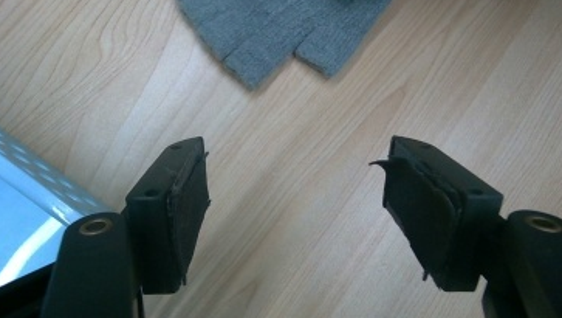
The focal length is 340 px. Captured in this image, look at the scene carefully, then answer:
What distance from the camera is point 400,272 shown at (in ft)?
0.605

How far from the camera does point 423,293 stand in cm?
18.3

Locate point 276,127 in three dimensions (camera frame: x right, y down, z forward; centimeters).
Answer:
(-0.3, -1.8, 19.6)

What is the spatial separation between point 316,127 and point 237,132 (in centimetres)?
4.6

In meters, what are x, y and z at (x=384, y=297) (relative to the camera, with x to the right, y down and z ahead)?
(0.056, 0.075, 0.181)

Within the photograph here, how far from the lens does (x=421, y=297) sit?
0.183m

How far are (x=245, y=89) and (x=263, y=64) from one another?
0.059 ft

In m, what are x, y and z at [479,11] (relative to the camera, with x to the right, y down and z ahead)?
(0.130, -0.096, 0.224)

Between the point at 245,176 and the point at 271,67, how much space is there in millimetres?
66

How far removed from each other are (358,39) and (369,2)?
2.6cm

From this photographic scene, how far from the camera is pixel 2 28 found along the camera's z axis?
197mm

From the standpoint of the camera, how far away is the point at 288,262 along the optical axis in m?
0.180

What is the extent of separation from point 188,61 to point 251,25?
0.143 ft

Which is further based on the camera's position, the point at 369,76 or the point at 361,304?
the point at 369,76

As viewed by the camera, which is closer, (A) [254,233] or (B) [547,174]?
(A) [254,233]

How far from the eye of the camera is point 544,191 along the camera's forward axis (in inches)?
7.93

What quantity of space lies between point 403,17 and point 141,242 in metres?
0.211

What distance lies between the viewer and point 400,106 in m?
0.205

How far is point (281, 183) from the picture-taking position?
18.9 centimetres

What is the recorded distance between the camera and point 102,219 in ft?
0.247

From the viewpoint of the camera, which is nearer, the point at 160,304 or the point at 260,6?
the point at 160,304
